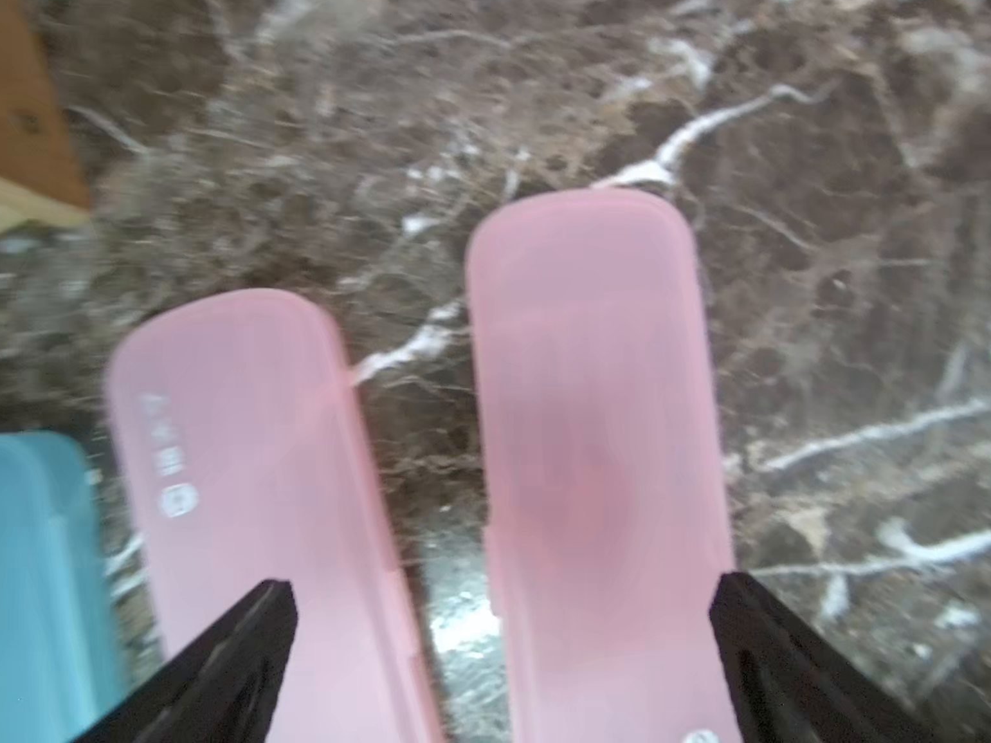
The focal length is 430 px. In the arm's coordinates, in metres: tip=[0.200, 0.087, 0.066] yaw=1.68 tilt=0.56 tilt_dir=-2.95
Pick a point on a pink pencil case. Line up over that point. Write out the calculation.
Pink pencil case: pixel (241, 441)
Spot straight below the gripper: (506, 527)
Error right in the picture ≈ -0.087 m
Error up in the picture ≈ 0.030 m
Picture right, in the arm's axes = (cos(yaw), sin(yaw)) = (cos(1.68), sin(1.68)) = (-0.109, 0.994)
Picture up, in the arm's axes = (-sin(yaw), cos(yaw)) = (-0.994, -0.109)
Move = error right × picture right + error up × picture up = -0.087 × (-0.109, 0.994) + 0.030 × (-0.994, -0.109) = (-0.020, -0.090) m
Target = tip + move = (0.200, 0.087) + (-0.020, -0.090) = (0.180, -0.003) m
Distance to move = √((-0.020)² + (-0.090)²) = 0.092 m
Lined up to begin with (within 0.02 m)? 0.092 ≥ 0.02, so no
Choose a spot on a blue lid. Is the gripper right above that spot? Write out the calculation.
Blue lid: pixel (1, 644)
Spot straight below the gripper: (506, 527)
Error right in the picture ≈ -0.162 m
Error up in the picture ≈ -0.031 m
Picture right, in the arm's axes = (cos(yaw), sin(yaw)) = (cos(1.68), sin(1.68)) = (-0.109, 0.994)
Picture up, in the arm's axes = (-sin(yaw), cos(yaw)) = (-0.994, -0.109)
Move = error right × picture right + error up × picture up = -0.162 × (-0.109, 0.994) + (-0.031) × (-0.994, -0.109) = (0.048, -0.158) m
Target = tip + move = (0.200, 0.087) + (0.048, -0.158) = (0.248, -0.071) m
Distance to move = √(0.048² + (-0.158)²) = 0.165 m
Lined up (within 0.02 m)? 0.165 ≥ 0.02, so no
